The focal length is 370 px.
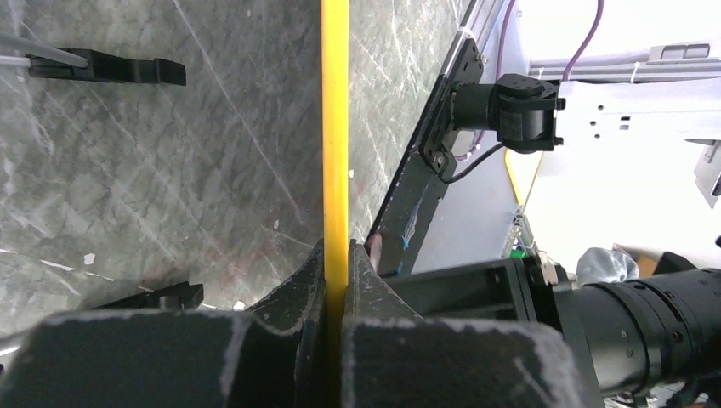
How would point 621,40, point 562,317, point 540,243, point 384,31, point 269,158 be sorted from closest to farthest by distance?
point 562,317, point 269,158, point 384,31, point 621,40, point 540,243

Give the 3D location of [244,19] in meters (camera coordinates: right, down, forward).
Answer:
(-0.086, -0.140, 0.272)

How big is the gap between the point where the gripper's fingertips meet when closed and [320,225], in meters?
0.23

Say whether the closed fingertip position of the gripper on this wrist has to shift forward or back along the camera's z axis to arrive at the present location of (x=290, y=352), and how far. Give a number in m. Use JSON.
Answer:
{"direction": "back", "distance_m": 0.105}

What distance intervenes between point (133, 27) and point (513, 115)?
0.39 meters

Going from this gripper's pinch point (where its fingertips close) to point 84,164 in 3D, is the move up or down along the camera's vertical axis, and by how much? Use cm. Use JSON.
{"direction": "up", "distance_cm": 4.2}

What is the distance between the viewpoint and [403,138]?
0.46 metres

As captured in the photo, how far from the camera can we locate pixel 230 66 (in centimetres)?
27.1

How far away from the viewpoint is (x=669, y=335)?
7.10 inches

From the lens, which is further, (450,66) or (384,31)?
(450,66)

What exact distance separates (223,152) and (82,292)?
0.13 m

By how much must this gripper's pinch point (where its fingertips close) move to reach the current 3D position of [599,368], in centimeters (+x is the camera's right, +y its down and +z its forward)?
(12.4, 6.2, 2.9)

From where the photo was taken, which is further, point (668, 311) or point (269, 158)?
point (269, 158)

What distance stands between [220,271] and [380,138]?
228mm

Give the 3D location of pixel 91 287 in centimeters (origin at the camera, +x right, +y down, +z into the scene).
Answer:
(-16.9, 5.1, 22.9)

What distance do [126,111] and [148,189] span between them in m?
0.05

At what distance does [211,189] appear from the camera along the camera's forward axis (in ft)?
0.91

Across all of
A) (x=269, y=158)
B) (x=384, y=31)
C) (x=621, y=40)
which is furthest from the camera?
(x=621, y=40)

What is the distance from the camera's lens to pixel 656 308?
187 millimetres

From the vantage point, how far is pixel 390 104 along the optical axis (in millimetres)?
427

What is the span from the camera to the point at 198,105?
25.8 centimetres

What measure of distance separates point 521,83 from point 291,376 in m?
0.47

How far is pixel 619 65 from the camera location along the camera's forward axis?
2.301 feet

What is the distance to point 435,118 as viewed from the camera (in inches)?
19.48

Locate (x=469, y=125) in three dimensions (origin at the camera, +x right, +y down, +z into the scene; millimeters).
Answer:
(152, -112, 507)

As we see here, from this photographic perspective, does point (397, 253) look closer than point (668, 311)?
No

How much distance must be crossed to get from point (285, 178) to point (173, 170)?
9.9 cm
